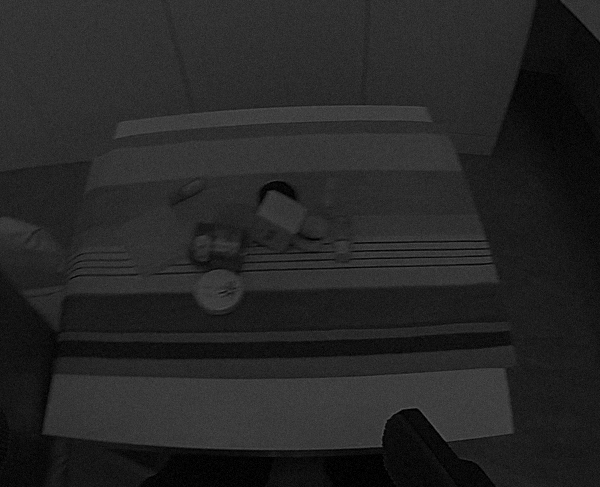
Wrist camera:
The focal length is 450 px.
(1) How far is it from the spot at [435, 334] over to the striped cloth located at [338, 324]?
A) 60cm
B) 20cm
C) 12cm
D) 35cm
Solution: C
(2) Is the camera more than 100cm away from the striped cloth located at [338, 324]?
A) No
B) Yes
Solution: A
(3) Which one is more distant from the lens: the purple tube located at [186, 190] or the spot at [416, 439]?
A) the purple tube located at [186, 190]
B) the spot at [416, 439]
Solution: A
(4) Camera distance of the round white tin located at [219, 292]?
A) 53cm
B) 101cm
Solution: A
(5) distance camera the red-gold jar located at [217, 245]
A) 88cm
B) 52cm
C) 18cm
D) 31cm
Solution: B
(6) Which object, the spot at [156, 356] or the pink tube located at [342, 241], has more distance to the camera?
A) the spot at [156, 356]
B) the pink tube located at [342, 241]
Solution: B
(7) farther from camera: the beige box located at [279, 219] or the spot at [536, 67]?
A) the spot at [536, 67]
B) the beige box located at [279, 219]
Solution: A
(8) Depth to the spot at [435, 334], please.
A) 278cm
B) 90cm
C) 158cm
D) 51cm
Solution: D
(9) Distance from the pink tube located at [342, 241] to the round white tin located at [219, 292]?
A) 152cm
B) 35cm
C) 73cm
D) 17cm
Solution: D
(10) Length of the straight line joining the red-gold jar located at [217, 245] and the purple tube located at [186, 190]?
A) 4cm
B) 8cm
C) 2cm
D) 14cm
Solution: D
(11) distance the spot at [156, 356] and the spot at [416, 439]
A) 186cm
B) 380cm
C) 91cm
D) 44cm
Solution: D
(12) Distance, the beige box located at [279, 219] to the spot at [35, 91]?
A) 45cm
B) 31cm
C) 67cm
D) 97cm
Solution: D
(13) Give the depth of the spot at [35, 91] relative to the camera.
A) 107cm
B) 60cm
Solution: A
